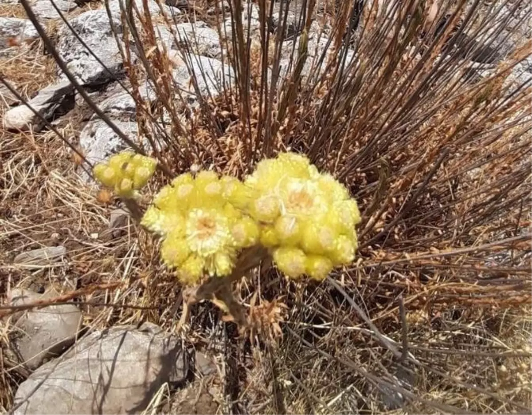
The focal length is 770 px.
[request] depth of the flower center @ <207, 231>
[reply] 218 mm
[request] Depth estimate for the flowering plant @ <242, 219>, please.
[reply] 217 mm
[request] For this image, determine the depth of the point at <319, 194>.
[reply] 220 mm
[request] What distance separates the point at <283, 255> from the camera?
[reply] 212 mm
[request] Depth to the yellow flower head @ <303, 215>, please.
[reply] 214 mm
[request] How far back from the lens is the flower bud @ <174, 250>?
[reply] 218 mm
